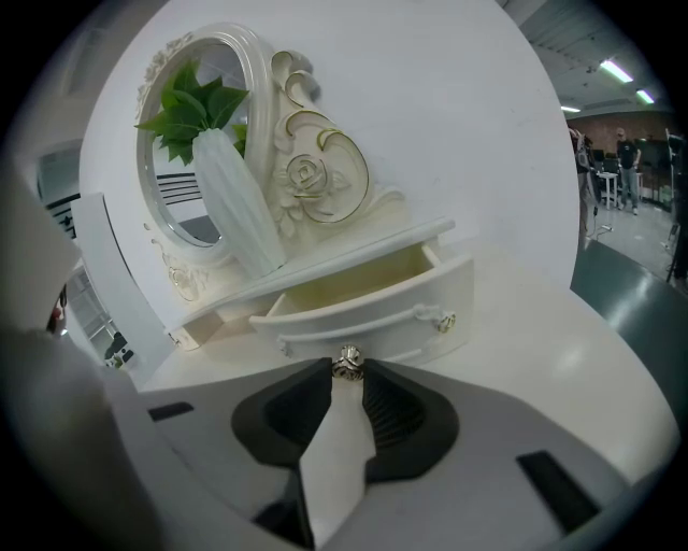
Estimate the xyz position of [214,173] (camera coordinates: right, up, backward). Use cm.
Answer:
(-15.0, 11.8, -13.5)

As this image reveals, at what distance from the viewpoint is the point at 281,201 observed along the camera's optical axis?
0.24m

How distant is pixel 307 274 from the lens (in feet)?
0.45

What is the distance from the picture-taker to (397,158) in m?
0.19

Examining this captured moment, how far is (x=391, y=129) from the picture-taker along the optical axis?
17.6 centimetres

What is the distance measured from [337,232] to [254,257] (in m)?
0.13

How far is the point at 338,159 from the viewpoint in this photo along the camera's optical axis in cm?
20.0

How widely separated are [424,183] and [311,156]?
16.7cm

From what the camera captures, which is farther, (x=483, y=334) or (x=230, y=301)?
(x=230, y=301)

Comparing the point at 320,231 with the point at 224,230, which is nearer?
the point at 224,230

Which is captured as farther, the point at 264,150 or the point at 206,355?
the point at 206,355

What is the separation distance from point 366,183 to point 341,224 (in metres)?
0.07

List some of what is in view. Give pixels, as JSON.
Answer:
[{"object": "mirror", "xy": [176, 200]}]

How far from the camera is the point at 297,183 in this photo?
20.3 centimetres

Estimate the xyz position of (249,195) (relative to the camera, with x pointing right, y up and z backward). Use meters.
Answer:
(-0.113, 0.097, -0.163)

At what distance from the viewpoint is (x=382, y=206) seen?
224 mm

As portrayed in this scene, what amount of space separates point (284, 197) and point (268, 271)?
127 mm

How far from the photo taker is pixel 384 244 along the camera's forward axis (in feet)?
0.38
